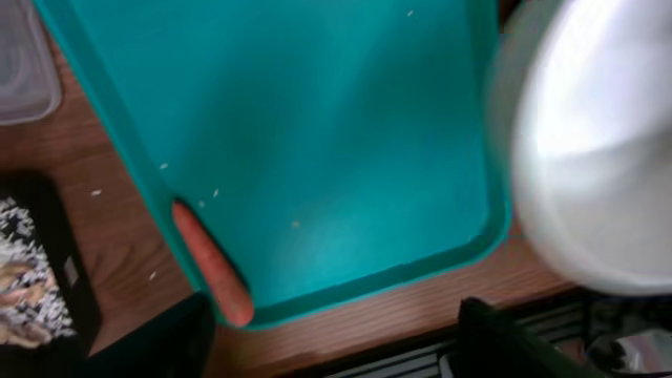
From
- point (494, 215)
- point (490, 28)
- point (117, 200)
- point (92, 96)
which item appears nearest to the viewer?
point (92, 96)

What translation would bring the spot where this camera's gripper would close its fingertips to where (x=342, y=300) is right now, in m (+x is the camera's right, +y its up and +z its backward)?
(0.006, -0.074, -0.235)

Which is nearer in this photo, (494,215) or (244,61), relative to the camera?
(244,61)

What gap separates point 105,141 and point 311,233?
0.603 feet

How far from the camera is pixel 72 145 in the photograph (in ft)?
0.870

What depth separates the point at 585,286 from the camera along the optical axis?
1.231ft

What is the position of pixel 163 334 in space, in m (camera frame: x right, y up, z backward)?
(-0.036, -0.030, -0.070)

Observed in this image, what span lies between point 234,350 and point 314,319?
9.2 centimetres

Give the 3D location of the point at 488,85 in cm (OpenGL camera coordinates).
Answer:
(12.7, 8.7, -28.5)

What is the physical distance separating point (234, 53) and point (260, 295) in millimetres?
221

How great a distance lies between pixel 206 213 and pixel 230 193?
0.029m

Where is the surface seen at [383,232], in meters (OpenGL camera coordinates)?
(0.044, -0.041, -0.325)

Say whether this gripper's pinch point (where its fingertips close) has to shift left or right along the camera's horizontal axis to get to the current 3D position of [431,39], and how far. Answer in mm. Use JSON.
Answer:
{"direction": "right", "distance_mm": 74}

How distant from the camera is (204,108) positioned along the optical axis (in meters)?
0.264

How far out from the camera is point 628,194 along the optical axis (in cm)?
21.7

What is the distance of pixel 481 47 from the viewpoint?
272 mm

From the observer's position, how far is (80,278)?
29.5 centimetres

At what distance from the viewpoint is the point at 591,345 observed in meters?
0.389

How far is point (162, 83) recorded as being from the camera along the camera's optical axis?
25.4 cm

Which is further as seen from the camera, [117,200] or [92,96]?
[117,200]

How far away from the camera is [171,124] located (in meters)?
0.266

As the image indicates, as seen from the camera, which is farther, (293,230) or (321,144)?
(293,230)

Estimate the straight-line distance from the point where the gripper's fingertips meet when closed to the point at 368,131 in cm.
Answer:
21.0

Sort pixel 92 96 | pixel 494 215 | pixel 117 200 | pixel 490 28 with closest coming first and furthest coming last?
pixel 92 96, pixel 490 28, pixel 117 200, pixel 494 215

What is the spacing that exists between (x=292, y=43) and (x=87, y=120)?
16.8 cm

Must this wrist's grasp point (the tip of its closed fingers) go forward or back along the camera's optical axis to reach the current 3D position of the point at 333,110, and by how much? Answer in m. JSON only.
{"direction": "forward", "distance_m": 0.182}

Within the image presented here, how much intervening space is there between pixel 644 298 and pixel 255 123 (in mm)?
432
